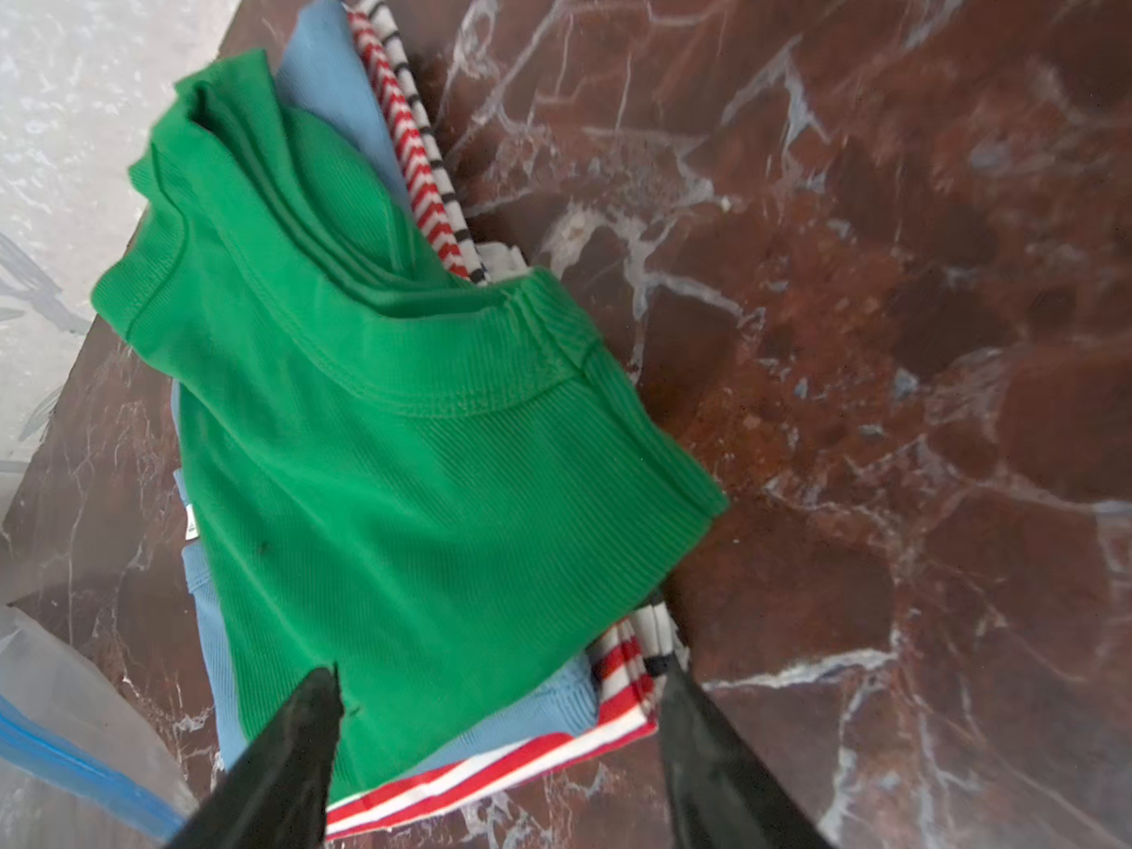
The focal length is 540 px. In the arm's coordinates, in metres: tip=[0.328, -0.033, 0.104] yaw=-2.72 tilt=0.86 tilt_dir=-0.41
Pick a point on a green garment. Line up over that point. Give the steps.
Green garment: pixel (446, 497)
Spot straight below the gripper: (591, 638)
Offset right in the image ≈ -0.037 m
Offset up in the image ≈ 0.029 m
Image right, in the arm's axes = (cos(yaw), sin(yaw)) = (cos(-2.72), sin(-2.72)) = (-0.912, -0.409)
Image up, in the arm's axes = (-sin(yaw), cos(yaw)) = (0.409, -0.912)
Move = offset right × image right + offset up × image up = -0.037 × (-0.912, -0.409) + 0.029 × (0.409, -0.912) = (0.046, -0.011) m
New position = tip + move = (0.328, -0.033) + (0.046, -0.011) = (0.374, -0.044) m
Length of the move = √(0.046² + (-0.011)²) = 0.047 m
Already lined up (within 0.02 m)? 0.047 ≥ 0.02, so no
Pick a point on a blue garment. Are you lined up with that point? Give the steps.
Blue garment: pixel (322, 81)
Spot straight below the gripper: (591, 638)
Offset right in the image ≈ -0.120 m
Offset up in the image ≈ 0.181 m
Image right, in the arm's axes = (cos(yaw), sin(yaw)) = (cos(-2.72), sin(-2.72)) = (-0.912, -0.409)
Image up, in the arm's axes = (-sin(yaw), cos(yaw)) = (0.409, -0.912)
Move = offset right × image right + offset up × image up = -0.120 × (-0.912, -0.409) + 0.181 × (0.409, -0.912) = (0.183, -0.116) m
New position = tip + move = (0.328, -0.033) + (0.183, -0.116) = (0.511, -0.149) m
Length of the move = √(0.183² + (-0.116)²) = 0.217 m
Lined up (within 0.02 m)? 0.217 ≥ 0.02, so no
